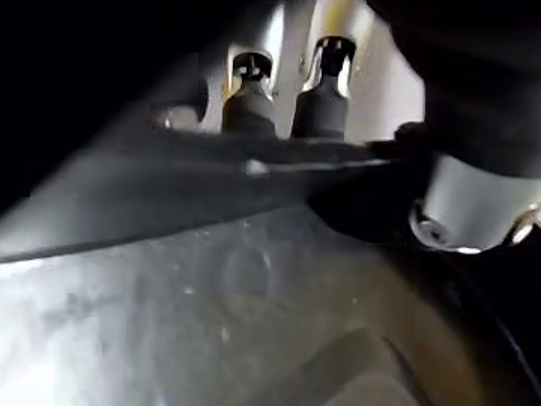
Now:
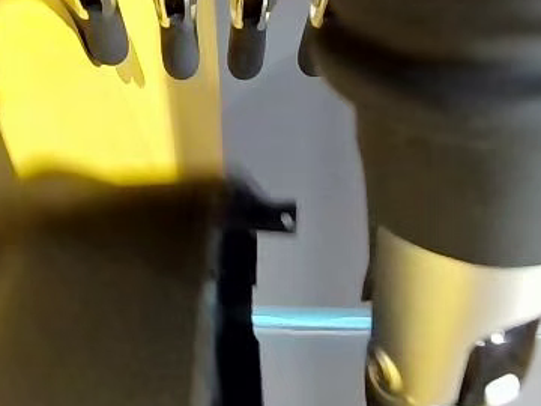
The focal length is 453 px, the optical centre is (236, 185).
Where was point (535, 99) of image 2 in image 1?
moved
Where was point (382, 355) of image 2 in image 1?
on the gripper
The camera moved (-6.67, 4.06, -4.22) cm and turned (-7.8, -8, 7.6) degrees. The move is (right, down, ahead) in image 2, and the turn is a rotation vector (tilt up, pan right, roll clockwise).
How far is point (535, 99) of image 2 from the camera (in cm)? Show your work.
Same point in image 1: it moved, so can't triangulate
Estimated depth: about 5.0 cm
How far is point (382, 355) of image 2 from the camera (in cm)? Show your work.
Same point in image 1: it moves with the camera, so can't triangulate
Estimated depth: about 8.7 cm
